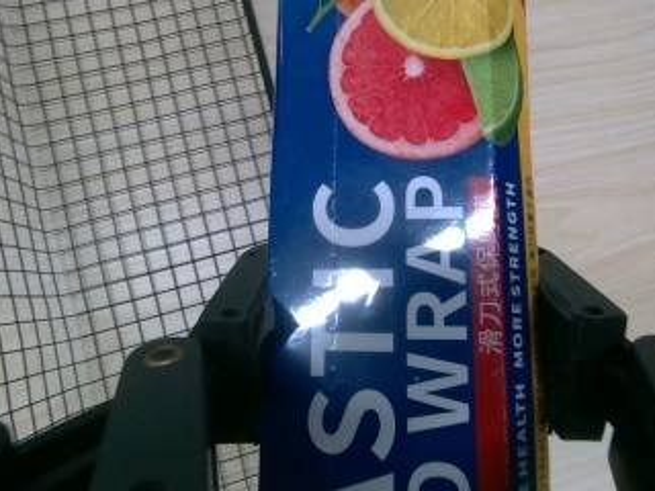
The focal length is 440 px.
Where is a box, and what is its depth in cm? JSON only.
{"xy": [402, 393], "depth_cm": 6.7}
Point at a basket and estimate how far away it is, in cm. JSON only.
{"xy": [95, 105], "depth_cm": 26.6}
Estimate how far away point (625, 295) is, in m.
0.282
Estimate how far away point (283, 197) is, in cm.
7.2
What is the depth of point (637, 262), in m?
0.286
